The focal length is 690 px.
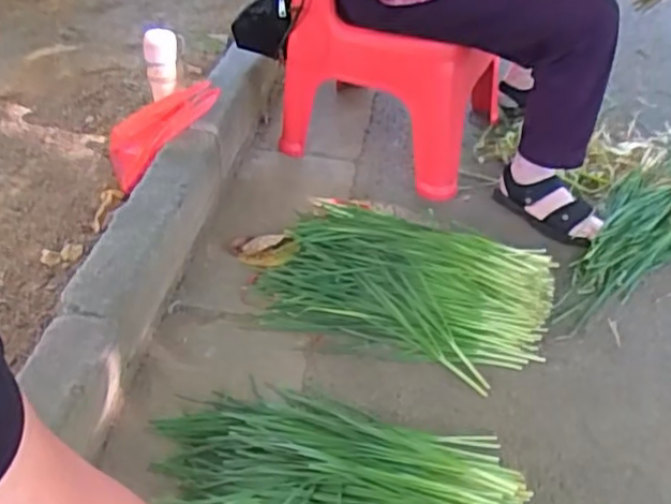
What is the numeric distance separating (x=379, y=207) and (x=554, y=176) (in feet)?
1.096

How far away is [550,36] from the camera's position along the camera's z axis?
3.577ft

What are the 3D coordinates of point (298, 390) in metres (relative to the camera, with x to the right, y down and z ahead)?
(-0.056, 0.210, 1.048)

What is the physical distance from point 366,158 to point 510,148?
1.037 feet

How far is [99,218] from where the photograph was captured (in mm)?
1297

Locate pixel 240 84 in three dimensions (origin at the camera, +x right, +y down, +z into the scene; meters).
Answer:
(-0.202, -0.358, 1.478)

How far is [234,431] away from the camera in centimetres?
95.9

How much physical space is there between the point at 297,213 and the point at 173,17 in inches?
42.04

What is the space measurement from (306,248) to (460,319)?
0.298 metres

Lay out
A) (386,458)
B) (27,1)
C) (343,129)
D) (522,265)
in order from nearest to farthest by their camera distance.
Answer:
(386,458), (522,265), (343,129), (27,1)

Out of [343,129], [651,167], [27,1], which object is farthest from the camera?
[27,1]

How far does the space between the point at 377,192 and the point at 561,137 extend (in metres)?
0.394

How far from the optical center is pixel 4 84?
5.816 feet

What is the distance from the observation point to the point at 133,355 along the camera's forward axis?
1.081 meters

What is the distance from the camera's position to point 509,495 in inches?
32.51

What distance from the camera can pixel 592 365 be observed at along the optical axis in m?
1.096

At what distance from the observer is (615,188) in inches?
55.01

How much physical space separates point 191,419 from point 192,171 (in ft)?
1.587

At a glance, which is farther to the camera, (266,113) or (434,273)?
(266,113)

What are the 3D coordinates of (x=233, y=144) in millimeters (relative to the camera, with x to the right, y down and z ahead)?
(-218, -229, 1475)

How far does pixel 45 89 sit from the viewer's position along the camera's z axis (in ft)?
5.602

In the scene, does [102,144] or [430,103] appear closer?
[430,103]

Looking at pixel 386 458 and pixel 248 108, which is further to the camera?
pixel 248 108
